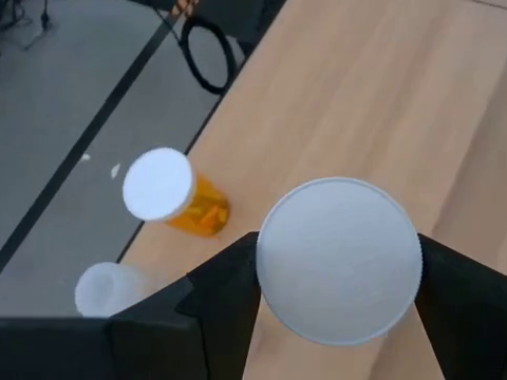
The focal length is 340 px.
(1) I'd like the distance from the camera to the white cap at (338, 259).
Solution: 8.8 cm
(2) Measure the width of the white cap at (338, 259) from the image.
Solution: 4.3 cm
